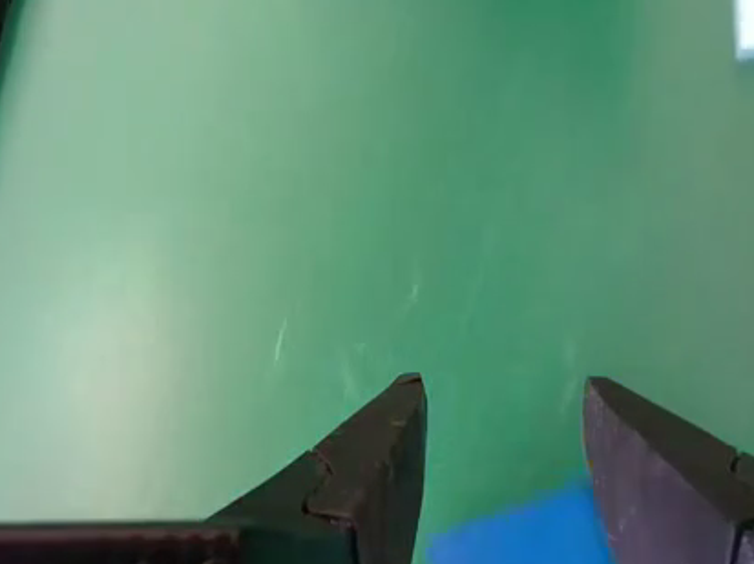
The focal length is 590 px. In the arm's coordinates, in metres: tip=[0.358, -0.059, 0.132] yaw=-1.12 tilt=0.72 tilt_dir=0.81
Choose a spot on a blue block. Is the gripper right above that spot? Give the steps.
Blue block: pixel (523, 548)
Spot straight below the gripper: (580, 444)
Error right in the picture ≈ -0.018 m
Error up in the picture ≈ -0.035 m
Picture right, in the arm's axes = (cos(yaw), sin(yaw)) = (cos(-1.12), sin(-1.12)) = (0.436, -0.900)
Picture up, in the arm's axes = (-sin(yaw), cos(yaw)) = (0.900, 0.436)
Move = error right × picture right + error up × picture up = -0.018 × (0.436, -0.900) + (-0.035) × (0.900, 0.436) = (-0.039, 0.001) m
Goal = tip + move = (0.358, -0.059) + (-0.039, 0.001) = (0.319, -0.058) m
Distance to move = √((-0.039)² + 0.001²) = 0.039 m
Lined up (within 0.02 m)? 0.039 ≥ 0.02, so no
